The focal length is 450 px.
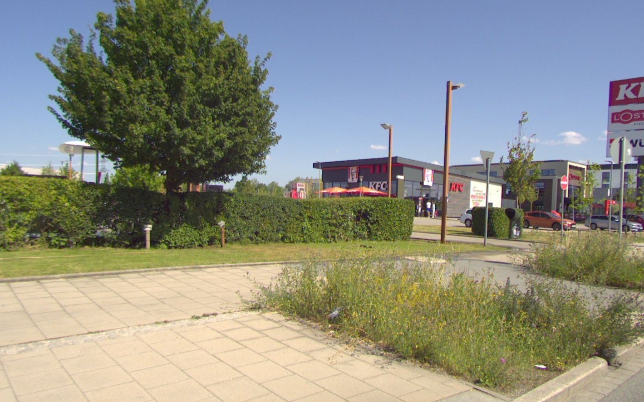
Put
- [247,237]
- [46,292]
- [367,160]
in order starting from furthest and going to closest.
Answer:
[367,160], [247,237], [46,292]

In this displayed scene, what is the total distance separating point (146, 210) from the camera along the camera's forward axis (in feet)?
34.2

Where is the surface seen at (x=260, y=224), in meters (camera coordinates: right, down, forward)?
(-1.78, 0.64, 12.87)

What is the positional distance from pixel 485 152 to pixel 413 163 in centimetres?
3676

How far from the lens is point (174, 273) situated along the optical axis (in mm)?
7160

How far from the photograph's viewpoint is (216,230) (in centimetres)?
1160

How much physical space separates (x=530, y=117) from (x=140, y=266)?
21.8 meters

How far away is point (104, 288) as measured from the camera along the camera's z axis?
5.95 meters

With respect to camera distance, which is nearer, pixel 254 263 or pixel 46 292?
pixel 46 292

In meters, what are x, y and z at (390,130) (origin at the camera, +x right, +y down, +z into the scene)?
(4.16, -4.11, 27.65)

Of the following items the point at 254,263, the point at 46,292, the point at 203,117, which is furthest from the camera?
the point at 203,117

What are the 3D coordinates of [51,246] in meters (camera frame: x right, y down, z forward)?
(-5.83, 0.95, 9.47)

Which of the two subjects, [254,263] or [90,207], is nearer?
[254,263]

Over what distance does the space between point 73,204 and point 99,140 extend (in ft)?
4.69

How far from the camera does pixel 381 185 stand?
178 ft

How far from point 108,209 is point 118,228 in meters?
0.48

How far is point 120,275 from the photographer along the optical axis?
6820mm

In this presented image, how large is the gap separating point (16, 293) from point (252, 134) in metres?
6.64

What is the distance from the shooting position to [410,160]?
52.3 meters

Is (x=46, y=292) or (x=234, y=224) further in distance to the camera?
(x=234, y=224)

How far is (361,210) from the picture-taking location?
1554cm

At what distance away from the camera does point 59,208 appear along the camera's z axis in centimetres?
933

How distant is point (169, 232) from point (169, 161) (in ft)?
6.08
